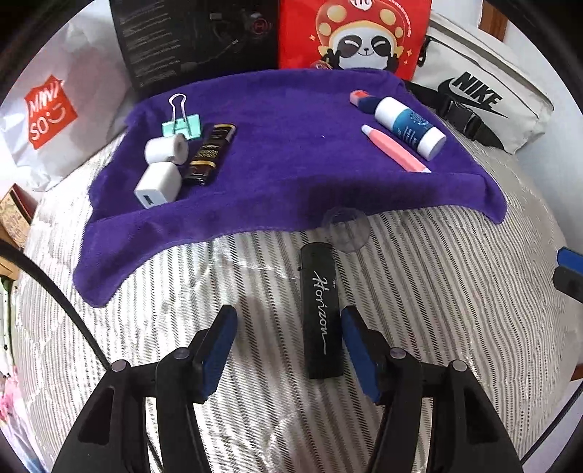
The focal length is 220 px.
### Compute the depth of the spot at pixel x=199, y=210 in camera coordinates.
11.9 cm.

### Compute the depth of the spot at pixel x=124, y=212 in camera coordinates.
13.6 cm.

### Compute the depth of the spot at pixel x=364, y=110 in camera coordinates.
21.5 cm.

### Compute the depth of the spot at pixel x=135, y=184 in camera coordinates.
15.4 cm.

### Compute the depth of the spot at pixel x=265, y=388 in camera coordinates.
10.9 cm.

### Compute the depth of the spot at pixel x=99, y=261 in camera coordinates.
11.1 cm.

